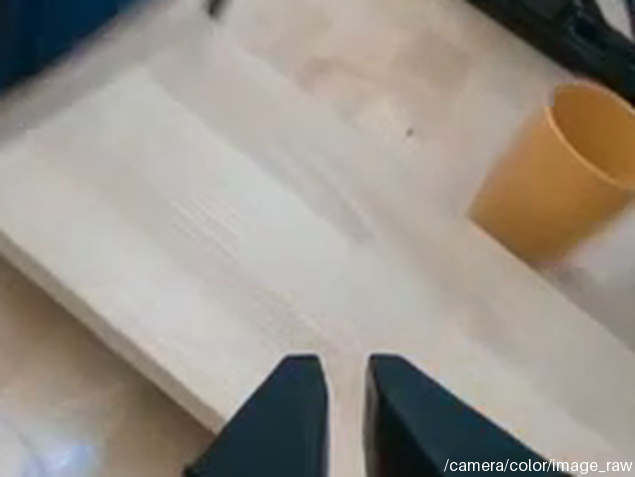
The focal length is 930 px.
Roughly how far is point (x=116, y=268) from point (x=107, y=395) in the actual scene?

about 5.7 centimetres

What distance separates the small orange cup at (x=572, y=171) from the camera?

about 47.7 centimetres

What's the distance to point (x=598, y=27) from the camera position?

about 76.6 centimetres

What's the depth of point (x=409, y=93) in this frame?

about 62.9 centimetres

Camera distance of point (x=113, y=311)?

about 36.3 centimetres

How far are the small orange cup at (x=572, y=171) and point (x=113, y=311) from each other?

about 24.6 centimetres

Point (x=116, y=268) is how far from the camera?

about 37.6 centimetres

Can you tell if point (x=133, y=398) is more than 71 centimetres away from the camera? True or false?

false

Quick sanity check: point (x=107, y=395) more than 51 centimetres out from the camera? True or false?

false

